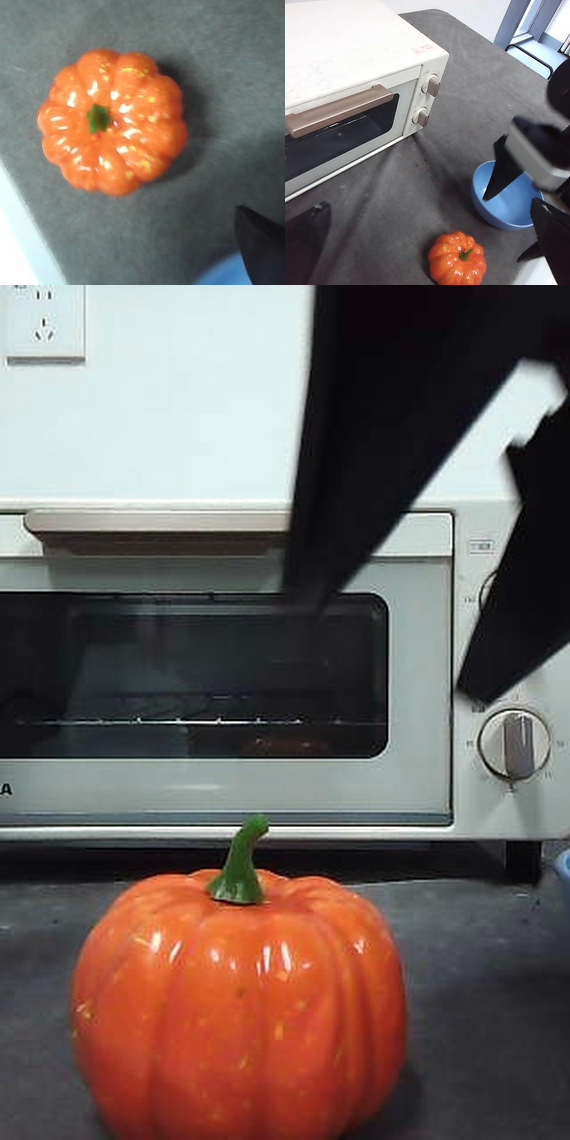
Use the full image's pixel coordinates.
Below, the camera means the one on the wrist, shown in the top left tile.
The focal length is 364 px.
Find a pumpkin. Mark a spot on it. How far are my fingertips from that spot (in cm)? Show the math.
Where the fingertips would meet: at (102, 219), depth ~ 12.3 cm
Pumpkin: at (111, 121), depth ~ 18.9 cm
Forward = object depth - fingertip depth = 18.9 - 12.3 = 6.6 cm
Right of the fingertips ~ 0.5 cm
Down from the fingertips ~ -3.5 cm
Total distance = sqrt(forward**2 + right**2 + down**2) = sqrt(6.6**2 + 0.5**2 + (-3.5)**2) = 7.5 cm
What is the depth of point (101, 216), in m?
0.235
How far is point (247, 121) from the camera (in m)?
0.220
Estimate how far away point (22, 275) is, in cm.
24.4
